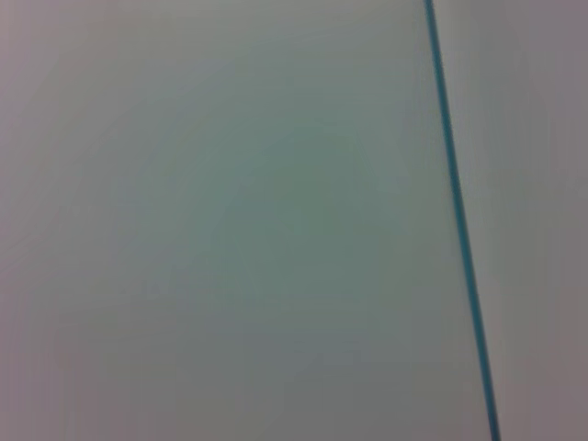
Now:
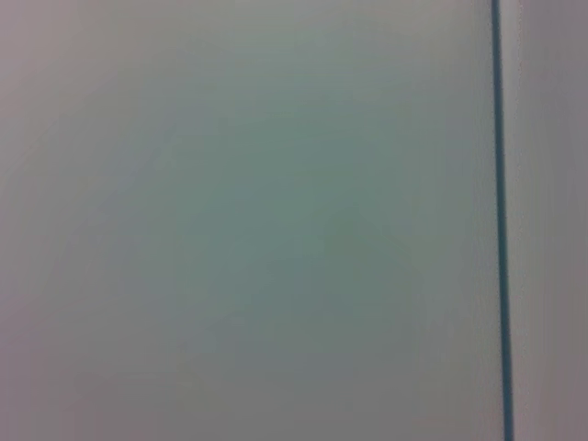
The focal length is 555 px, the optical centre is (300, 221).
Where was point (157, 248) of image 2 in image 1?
[182, 378]
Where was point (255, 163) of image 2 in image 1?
[262, 282]
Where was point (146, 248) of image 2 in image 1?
[172, 379]
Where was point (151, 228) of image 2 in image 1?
[174, 359]
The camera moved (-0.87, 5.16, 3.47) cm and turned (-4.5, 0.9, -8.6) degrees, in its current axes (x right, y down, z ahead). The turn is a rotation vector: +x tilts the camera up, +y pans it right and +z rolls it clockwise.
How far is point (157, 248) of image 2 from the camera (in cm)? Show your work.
Match in image 1: (182, 378)
Lens distortion: small
Without the rotation = (182, 378) rotated by (4.5, -0.9, 8.6) degrees = (156, 313)
Parallax in y = 313 - 248 = 65 px
Pixels from centre = 313 - 221 = 92 px
Depth = (focal length * move down - pixels from centre * move ahead) / parallax = (555 * 5.16 - 92 * 3.47) / 65 = (2863.8 - 319.24) / 65 = 2544.56 / 65 = 39.1 cm
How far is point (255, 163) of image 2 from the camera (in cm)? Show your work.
Match in image 1: (262, 282)
Lens distortion: small
Without the rotation = (262, 282) rotated by (4.5, -0.9, 8.6) degrees = (248, 231)
Parallax in y = 231 - 163 = 68 px
Pixels from centre = 231 - 221 = 10 px
Depth = (focal length * move down - pixels from centre * move ahead) / parallax = (555 * 5.16 - 10 * 3.47) / 68 = (2863.8 - 34.7) / 68 = 2829.1 / 68 = 41.6 cm
